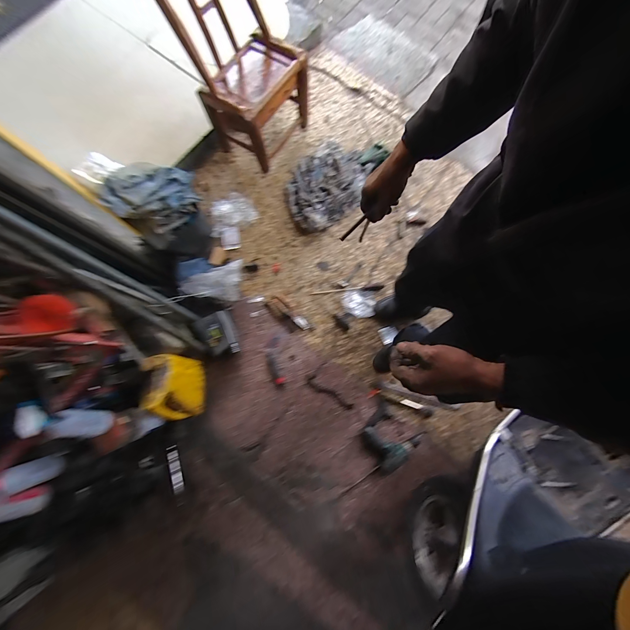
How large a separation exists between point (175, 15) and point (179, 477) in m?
1.783

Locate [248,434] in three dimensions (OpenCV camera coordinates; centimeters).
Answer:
(-28.4, 50.8, 113.0)

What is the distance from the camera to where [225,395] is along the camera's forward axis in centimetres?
115.6

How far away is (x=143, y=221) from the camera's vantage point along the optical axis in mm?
1088

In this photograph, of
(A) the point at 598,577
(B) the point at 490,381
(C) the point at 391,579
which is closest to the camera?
(B) the point at 490,381

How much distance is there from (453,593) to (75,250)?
1.214 m

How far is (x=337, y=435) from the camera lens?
113.4cm

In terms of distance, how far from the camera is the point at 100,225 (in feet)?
2.987

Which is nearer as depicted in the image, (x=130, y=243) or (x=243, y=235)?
(x=130, y=243)

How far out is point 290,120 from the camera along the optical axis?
1.519 meters

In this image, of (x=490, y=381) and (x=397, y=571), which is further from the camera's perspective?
(x=397, y=571)

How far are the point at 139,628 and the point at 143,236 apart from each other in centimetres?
152.7

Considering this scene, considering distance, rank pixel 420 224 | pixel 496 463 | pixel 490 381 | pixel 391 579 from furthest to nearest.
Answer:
pixel 420 224 > pixel 391 579 > pixel 496 463 > pixel 490 381

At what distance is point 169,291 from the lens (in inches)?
46.56

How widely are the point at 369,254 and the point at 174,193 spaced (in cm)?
89.0

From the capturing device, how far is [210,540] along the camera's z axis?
1.058 metres

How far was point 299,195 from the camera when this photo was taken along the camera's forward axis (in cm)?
133.8

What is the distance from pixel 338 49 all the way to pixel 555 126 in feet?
7.193

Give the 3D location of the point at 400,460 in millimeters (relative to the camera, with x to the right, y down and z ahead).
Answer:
(346, 590, 1072)

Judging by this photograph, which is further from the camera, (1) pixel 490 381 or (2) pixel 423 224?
(2) pixel 423 224

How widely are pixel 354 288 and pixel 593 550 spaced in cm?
101.0

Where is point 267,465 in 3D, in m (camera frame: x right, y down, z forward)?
(-0.201, 0.633, 1.112)

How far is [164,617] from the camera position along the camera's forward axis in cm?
103.0
